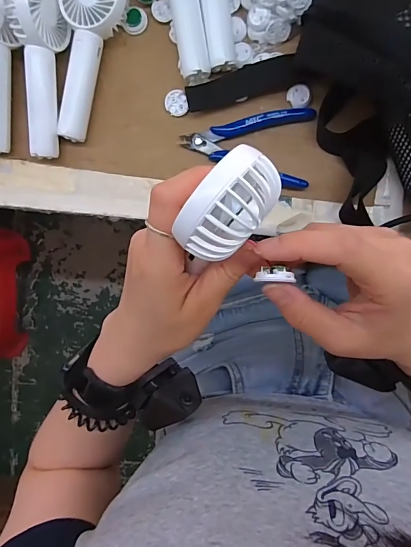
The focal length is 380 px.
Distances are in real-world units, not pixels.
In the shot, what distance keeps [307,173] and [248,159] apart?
20.3 cm

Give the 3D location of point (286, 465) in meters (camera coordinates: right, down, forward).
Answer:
(0.051, 0.121, 0.239)

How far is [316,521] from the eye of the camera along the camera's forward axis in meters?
0.213

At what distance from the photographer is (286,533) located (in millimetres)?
209

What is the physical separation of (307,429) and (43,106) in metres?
0.342

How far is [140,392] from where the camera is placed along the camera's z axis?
0.929 feet

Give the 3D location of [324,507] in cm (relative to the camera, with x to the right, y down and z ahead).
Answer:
(6.8, 13.5, 21.8)

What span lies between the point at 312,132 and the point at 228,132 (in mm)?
76

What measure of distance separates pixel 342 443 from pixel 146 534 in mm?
134

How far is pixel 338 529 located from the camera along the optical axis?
0.686 feet

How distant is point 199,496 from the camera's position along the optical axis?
226mm

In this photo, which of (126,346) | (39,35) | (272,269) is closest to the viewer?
(272,269)

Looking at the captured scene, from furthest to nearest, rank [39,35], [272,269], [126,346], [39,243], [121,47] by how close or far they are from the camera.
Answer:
[39,243] > [121,47] > [39,35] > [126,346] > [272,269]

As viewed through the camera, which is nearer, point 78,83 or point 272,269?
point 272,269

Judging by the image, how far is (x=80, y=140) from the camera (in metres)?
0.351

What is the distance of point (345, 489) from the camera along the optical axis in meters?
0.225

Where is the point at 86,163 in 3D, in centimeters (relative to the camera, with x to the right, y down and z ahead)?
(-11.3, -10.4, 35.9)

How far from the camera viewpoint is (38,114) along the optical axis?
1.103 ft

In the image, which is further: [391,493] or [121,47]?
[121,47]

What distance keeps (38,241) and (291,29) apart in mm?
953

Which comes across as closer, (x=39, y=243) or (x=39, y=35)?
(x=39, y=35)

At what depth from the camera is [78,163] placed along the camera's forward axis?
35.9 centimetres

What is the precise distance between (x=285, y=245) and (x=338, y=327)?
6.1cm
